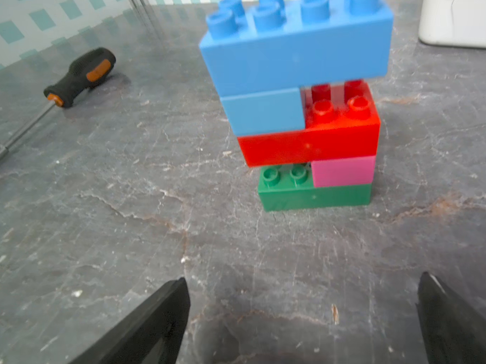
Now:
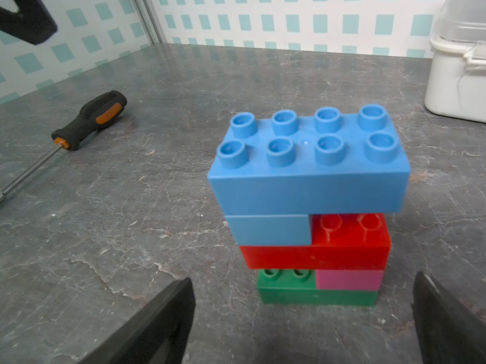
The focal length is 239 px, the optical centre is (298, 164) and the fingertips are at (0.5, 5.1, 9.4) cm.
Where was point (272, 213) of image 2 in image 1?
[265, 89]
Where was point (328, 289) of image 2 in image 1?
[324, 186]
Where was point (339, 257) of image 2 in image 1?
[332, 142]
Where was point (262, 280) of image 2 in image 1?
[263, 185]
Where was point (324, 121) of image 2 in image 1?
out of view
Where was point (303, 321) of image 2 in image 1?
[303, 221]
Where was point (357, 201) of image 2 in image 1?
[344, 64]
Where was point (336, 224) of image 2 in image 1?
[327, 108]
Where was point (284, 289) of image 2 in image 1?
[284, 190]
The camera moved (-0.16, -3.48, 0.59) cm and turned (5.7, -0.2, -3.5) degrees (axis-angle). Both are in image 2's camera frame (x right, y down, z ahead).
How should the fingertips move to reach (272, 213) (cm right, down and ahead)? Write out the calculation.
Match in image 1: (265, 89)
Lens distortion: small
With the camera's turn undone = (265, 89) rotated by (-5.7, 0.2, 3.5) degrees = (270, 113)
Shift in y = 113 - 213 = -100 px
Pixels from centre = 113 - 164 = -51 px
Depth = (focal length * move down - pixels from centre * move ahead) / shift = (239 * (-3.48) - (-51) * 0.59) / (-100) = (-831.72 - (-30.09)) / (-100) = -801.63 / (-100) = 8.0 cm
Right of the camera = (x - centre x) * depth / focal length = (272 - 298) * 8.0 / 239 = -0.9 cm
Down from the camera = (y - centre y) * depth / focal length = (213 - 164) * 8.0 / 239 = 1.6 cm
Offset = (right, down, depth) - fingertips = (-0.9, 1.6, 8.0) - (0.5, 5.1, 9.4) = (-1.4, -3.5, -1.4) cm
Between the fingers? no
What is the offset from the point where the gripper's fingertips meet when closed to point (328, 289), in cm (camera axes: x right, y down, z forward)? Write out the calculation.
Match in image 1: (324, 186)
Lens distortion: small, but non-square pixels can throw off triangulation
Depth by eye ≈ 12.2 cm
Right of the camera ≈ 1.5 cm
Down from the camera ≈ 6.0 cm
Offset = (right, down, depth) - fingertips = (1.5, 6.0, 12.2) - (0.5, 5.1, 9.4) = (1.0, 0.9, 2.8) cm
Between the fingers? no
